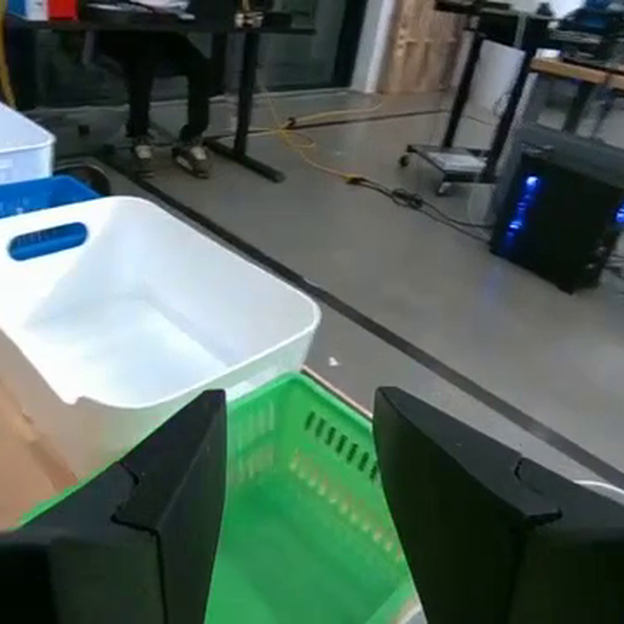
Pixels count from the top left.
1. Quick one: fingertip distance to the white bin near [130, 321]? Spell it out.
three hundred nineteen millimetres
